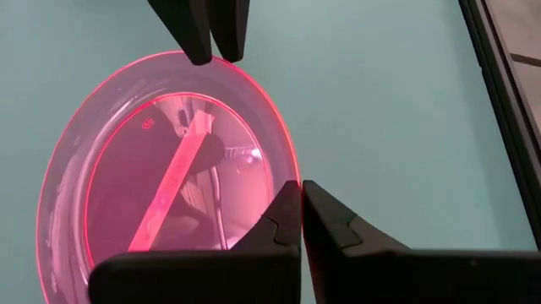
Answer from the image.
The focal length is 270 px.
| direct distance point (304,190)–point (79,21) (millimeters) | 256 |
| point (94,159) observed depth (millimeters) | 152 |
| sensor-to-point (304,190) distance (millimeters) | 92 |
